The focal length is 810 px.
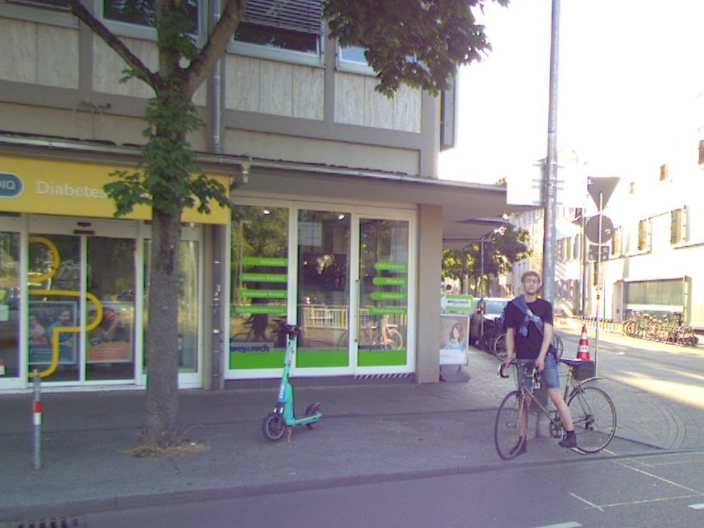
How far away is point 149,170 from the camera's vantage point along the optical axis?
312 inches

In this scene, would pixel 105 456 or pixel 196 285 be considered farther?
pixel 196 285

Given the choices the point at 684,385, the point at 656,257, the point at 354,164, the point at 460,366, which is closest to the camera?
the point at 354,164

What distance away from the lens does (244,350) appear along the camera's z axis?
13.2m

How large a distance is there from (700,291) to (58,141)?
34.7 m

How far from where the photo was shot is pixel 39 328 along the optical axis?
12678 millimetres

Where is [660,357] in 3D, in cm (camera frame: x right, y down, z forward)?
(946, 273, 2371)

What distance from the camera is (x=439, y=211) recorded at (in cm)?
1590

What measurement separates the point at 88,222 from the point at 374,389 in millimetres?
4777

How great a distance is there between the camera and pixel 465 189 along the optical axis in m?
12.6

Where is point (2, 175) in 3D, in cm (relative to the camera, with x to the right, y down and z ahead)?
(-408, -100, 1059)

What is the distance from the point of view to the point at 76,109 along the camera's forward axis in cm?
1252

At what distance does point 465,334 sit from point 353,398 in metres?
3.54

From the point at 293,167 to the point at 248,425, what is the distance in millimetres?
3582

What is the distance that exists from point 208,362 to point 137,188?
539 centimetres

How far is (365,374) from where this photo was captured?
543 inches

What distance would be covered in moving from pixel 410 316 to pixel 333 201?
2.31 metres

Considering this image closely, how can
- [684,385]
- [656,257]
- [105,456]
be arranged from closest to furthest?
[105,456] < [684,385] < [656,257]

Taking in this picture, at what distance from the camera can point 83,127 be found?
41.1 feet

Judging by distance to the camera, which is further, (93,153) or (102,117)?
(102,117)

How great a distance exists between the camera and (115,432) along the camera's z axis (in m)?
9.40

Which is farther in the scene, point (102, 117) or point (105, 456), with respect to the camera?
point (102, 117)

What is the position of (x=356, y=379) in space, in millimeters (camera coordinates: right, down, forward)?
(110, 1866, 13772)
